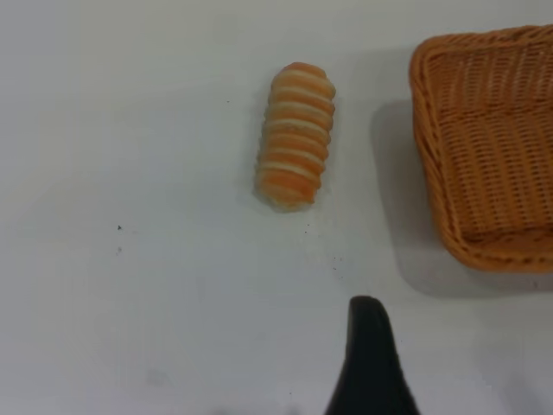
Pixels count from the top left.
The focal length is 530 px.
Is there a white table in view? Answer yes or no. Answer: Yes.
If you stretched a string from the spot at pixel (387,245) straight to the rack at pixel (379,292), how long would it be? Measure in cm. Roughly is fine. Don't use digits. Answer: Can't see any rack.
